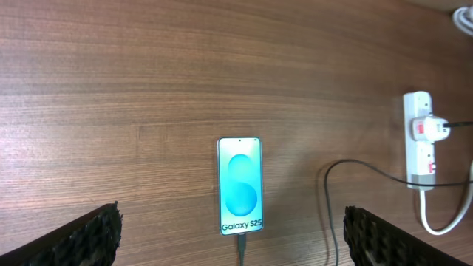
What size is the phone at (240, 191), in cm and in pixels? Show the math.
Actual size: about 14.4 cm
Edge pixels: (238, 137), (242, 232)
Size in pixels = sqrt((242 - 238)^2 + (232 - 137)^2) = 95 px
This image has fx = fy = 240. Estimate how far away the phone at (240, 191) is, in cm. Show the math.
Depth = focal length * actual size / size in pixels = 240 * 14.4 / 95 = 36.4 cm
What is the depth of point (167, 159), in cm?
34.1
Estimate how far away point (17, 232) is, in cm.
27.7
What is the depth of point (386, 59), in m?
0.509
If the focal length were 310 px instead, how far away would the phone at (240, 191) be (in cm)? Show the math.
Depth = focal length * actual size / size in pixels = 310 * 14.4 / 95 = 47.0 cm
